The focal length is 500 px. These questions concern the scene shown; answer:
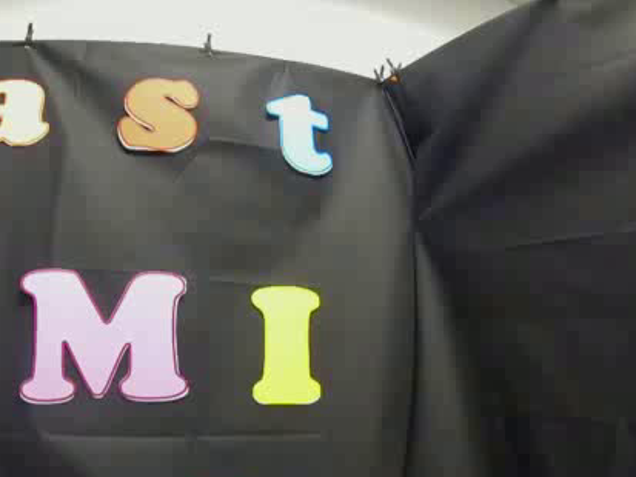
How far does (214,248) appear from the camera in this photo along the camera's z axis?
1.10 meters

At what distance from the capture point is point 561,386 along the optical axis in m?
0.78

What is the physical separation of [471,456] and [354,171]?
81.1cm

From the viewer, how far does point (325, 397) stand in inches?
41.17

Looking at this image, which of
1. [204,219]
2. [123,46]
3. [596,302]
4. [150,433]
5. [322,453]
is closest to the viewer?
[596,302]

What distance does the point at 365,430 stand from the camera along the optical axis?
1.03 m

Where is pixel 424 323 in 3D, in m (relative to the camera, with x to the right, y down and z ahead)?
(0.243, 0.210, 1.112)

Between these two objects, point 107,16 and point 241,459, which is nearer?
point 241,459

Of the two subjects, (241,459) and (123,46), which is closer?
(241,459)

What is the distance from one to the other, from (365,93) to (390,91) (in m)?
0.07

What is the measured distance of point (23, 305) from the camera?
885mm

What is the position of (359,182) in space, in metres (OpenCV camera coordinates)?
(0.107, -0.165, 1.268)

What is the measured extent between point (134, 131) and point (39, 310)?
0.53m

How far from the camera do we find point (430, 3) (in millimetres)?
1568

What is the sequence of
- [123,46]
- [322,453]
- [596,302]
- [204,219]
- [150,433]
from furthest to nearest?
[123,46]
[204,219]
[322,453]
[150,433]
[596,302]

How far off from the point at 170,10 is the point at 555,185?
3.745ft

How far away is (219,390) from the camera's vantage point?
0.99m

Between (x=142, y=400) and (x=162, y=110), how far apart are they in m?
0.79

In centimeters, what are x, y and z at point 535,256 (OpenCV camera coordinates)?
(40.6, 1.7, 88.7)

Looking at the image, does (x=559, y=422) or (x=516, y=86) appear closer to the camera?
(x=559, y=422)

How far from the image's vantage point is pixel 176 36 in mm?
1282

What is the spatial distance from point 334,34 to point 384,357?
108.4 centimetres

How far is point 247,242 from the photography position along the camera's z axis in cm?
113.1
